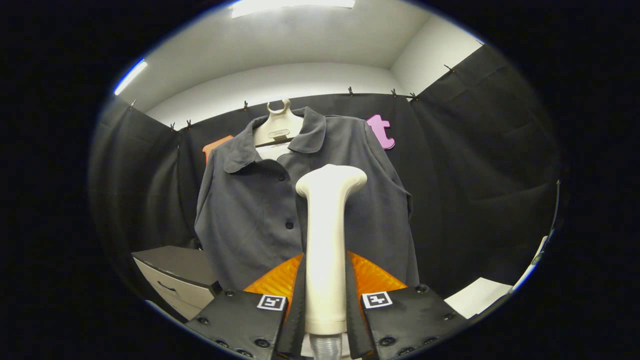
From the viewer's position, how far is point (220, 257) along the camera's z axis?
23.8 cm

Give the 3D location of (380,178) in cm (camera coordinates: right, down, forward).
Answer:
(9.9, -0.6, 27.4)

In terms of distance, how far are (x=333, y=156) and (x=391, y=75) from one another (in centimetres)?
200.1

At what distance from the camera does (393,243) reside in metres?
0.245

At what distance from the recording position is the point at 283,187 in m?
0.272

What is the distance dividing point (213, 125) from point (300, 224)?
3.935ft

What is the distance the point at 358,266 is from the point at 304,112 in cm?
34.3

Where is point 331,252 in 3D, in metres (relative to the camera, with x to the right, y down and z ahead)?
(0.005, 0.060, 0.109)

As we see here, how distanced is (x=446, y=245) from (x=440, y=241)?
71 millimetres

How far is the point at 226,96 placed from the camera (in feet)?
3.698

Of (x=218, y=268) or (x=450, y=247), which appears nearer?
(x=218, y=268)

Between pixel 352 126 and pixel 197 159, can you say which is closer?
pixel 352 126

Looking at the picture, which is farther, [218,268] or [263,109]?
[263,109]

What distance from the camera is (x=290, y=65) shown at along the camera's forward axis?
1281mm

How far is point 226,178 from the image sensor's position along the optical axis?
0.282 metres

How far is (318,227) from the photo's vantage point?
12.7 centimetres

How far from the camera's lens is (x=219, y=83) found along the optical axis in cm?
114.5

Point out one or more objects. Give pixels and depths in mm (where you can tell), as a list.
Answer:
- dark grey buttoned shirt (250, 210): 268 mm
- pale hanger (277, 127)
- drawer handle (167, 287)
- cream garment steamer (326, 235): 120 mm
